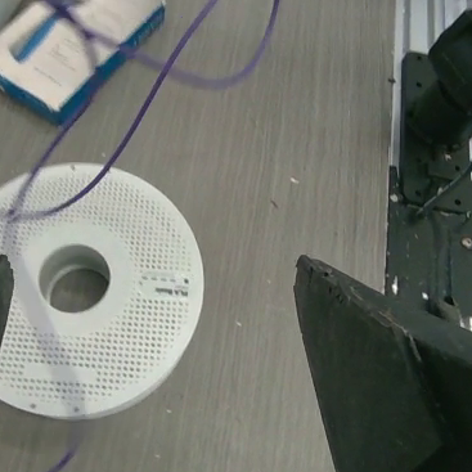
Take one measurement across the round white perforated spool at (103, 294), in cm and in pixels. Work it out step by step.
Real size ≈ 19.2 cm
Edge pixels: (86, 416), (122, 171)
Size in pixels = √((122 − 86)² + (416 − 171)²) = 248 px
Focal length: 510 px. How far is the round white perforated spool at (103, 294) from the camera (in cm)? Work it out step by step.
Distance = focal length × real size ÷ size in pixels = 510 × 19.2 ÷ 248 = 39.5 cm
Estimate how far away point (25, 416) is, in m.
0.404
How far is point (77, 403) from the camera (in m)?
0.349
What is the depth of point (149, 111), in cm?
53.7
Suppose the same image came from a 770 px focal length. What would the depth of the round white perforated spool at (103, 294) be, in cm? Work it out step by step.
Distance = focal length × real size ÷ size in pixels = 770 × 19.2 ÷ 248 = 59.6 cm
